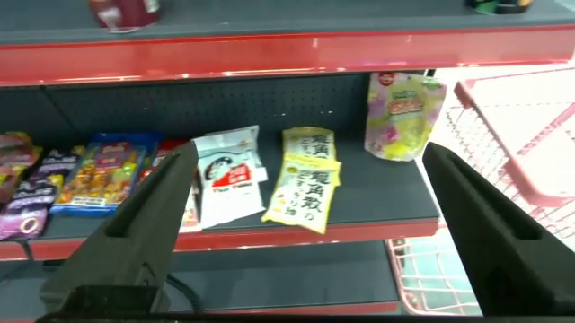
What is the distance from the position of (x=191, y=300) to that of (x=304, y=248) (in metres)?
0.382

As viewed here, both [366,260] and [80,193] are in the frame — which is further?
[366,260]

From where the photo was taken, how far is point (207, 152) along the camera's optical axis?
2.266ft

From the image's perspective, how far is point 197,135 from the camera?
79.1 cm

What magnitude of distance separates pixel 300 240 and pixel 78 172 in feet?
1.748

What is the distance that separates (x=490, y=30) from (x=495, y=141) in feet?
0.839

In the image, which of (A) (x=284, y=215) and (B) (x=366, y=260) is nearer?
(A) (x=284, y=215)

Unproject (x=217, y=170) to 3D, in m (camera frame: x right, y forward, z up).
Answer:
(-0.151, 0.661, -0.019)

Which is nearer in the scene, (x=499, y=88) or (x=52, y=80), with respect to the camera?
(x=52, y=80)

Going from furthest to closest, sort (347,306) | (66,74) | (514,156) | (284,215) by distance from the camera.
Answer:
(347,306) → (284,215) → (514,156) → (66,74)

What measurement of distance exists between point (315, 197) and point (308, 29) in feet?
1.297

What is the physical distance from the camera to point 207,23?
0.309m

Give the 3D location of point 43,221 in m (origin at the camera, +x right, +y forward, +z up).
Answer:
(-0.514, 0.628, -0.125)

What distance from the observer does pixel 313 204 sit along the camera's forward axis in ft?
2.045

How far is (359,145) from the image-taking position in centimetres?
76.4

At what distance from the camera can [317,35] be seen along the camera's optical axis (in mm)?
305

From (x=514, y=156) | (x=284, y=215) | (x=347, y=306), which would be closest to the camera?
(x=514, y=156)

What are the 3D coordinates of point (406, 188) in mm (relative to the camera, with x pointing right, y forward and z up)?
(277, 680, -61)

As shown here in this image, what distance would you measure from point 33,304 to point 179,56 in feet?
3.372

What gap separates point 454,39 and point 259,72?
0.210 meters

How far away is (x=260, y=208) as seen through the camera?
2.079 ft

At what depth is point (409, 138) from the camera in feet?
2.272

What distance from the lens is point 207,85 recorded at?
0.693m
